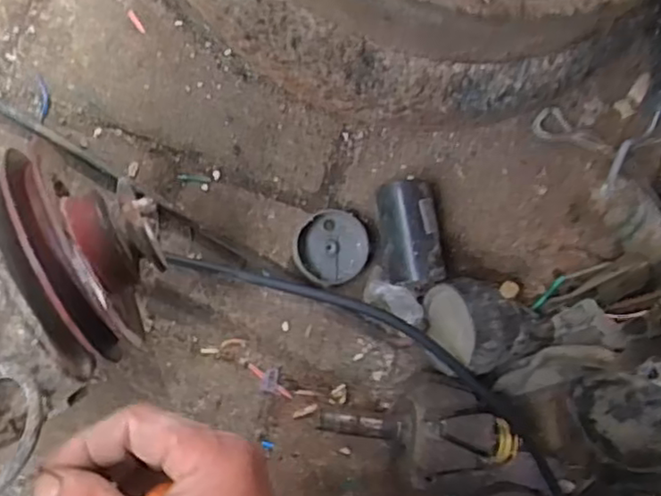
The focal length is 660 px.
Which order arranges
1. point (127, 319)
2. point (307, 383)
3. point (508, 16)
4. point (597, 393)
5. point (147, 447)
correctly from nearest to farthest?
1. point (147, 447)
2. point (508, 16)
3. point (127, 319)
4. point (597, 393)
5. point (307, 383)

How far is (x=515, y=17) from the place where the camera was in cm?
35.2

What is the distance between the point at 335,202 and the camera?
50.0 centimetres

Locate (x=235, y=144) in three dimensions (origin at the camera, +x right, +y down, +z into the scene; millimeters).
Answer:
(-71, -77, 487)

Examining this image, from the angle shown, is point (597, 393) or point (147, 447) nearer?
point (147, 447)

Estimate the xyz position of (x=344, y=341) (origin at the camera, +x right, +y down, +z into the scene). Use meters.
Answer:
(0.011, 0.070, 0.493)

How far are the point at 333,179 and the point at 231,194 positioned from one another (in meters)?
0.078

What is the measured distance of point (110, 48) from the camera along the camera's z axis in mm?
475

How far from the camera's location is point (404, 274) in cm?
47.0

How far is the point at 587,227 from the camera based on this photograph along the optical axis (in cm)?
51.1

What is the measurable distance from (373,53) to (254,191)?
13.6 cm

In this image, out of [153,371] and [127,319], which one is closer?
[127,319]

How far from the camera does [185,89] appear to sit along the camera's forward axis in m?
0.483

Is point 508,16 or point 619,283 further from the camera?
point 619,283

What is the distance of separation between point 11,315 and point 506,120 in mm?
386

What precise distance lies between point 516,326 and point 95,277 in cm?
27.9

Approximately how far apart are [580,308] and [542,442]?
0.121 m

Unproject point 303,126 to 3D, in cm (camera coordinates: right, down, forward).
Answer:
(-2.0, -9.2, 49.8)

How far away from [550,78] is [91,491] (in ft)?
1.241

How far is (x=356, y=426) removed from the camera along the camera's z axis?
444 mm

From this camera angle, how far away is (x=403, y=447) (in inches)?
18.04

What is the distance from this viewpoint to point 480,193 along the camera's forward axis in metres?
0.518

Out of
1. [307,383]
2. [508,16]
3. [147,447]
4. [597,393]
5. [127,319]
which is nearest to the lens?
[147,447]
